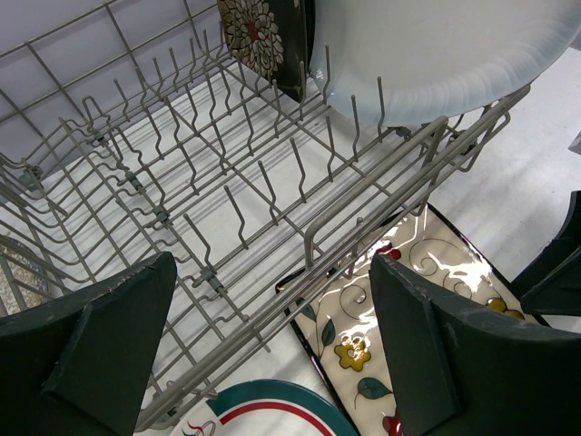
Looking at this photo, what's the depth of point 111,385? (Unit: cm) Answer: around 9.8 cm
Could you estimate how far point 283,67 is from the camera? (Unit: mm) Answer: around 484 mm
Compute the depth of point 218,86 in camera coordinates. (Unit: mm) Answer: around 582 mm
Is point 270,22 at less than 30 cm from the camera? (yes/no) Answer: no
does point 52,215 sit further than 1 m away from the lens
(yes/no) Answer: no
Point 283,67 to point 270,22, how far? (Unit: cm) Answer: around 5.8 cm
